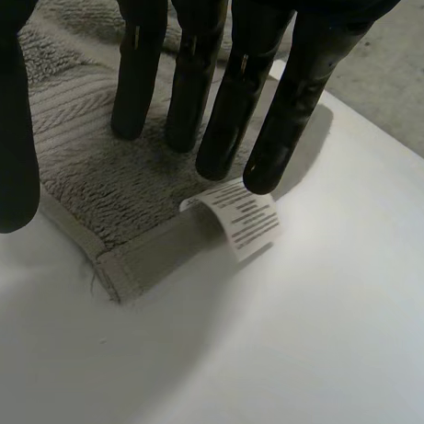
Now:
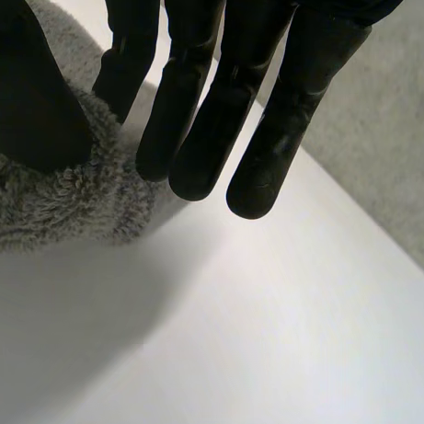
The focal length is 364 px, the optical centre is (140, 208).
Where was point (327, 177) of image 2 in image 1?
[390, 139]
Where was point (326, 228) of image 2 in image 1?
[396, 190]
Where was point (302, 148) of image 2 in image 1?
[354, 111]
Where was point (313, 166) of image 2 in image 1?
[370, 129]
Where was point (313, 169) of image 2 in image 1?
[370, 131]
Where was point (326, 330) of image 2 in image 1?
[417, 302]
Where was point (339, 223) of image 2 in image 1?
[413, 185]
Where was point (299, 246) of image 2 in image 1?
[366, 209]
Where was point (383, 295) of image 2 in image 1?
out of view
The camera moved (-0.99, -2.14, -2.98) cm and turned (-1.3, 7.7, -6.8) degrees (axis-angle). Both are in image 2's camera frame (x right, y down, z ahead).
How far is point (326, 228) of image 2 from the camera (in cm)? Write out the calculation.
Match in image 1: (396, 190)
Lens distortion: too large to triangulate
Estimated depth ≈ 39.6 cm
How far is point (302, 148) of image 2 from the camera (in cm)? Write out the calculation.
Match in image 1: (354, 111)
Lens distortion: small
With the camera's turn undone = (354, 111) rotated by (1.3, -7.7, 6.8) degrees = (303, 131)
Disparity in y = 131 − 148 = -17 px
Pixels from centre = 131 − 208 = -77 px
Depth = (focal length × move down − pixels from centre × move ahead) ÷ disparity = (364 × (-2.14) − (-77) × (-2.98)) ÷ (-17) = (-778.96 − 229.46) ÷ (-17) = -1008.42 ÷ (-17) = 59.3 cm
